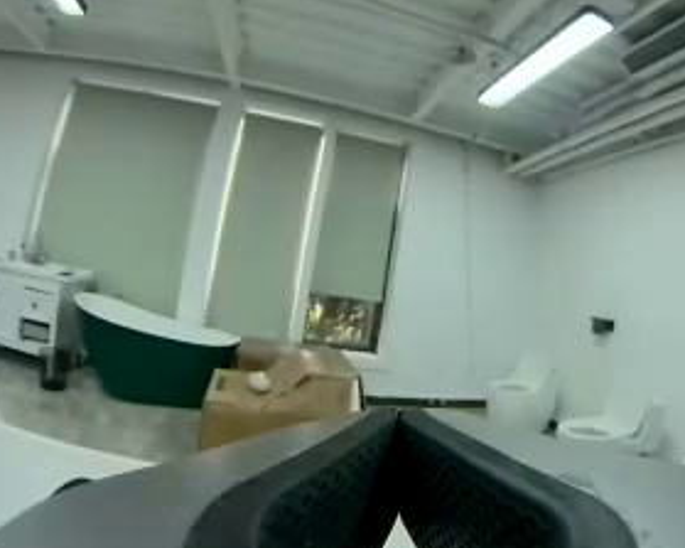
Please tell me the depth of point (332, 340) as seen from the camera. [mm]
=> 3344 millimeters
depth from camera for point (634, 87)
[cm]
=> 184.8 centimeters
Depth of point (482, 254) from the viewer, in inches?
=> 134.0 inches
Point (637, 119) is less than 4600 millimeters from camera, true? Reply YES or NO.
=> YES
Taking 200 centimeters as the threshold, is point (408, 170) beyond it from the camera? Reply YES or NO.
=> YES
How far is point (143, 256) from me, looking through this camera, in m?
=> 2.965 meters
